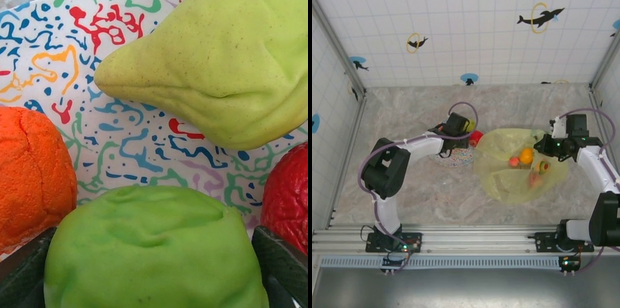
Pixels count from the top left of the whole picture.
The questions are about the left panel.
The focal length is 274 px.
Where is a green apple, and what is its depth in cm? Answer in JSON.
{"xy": [154, 244], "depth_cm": 7.2}
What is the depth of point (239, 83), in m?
0.084
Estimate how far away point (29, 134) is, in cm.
9.1
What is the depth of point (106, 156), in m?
0.136
